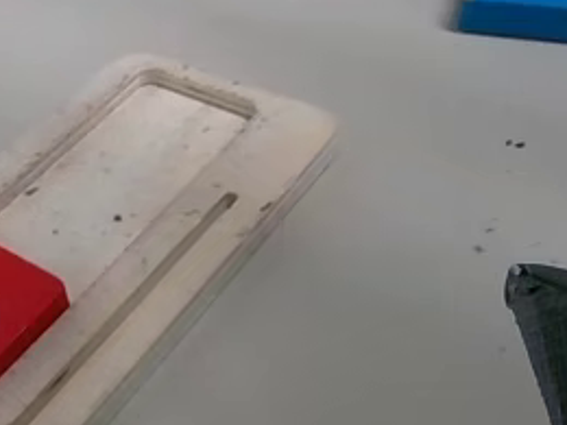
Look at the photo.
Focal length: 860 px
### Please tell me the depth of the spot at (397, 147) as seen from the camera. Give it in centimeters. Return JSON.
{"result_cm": 19.2}

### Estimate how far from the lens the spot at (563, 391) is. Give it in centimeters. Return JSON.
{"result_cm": 9.6}

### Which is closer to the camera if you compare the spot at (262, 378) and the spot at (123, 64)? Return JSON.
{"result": "spot at (262, 378)"}

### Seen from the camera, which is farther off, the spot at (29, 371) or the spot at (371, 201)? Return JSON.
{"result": "spot at (371, 201)"}

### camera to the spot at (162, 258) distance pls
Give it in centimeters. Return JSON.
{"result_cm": 16.7}

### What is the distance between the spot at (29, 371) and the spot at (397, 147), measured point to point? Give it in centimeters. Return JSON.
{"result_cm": 9.2}

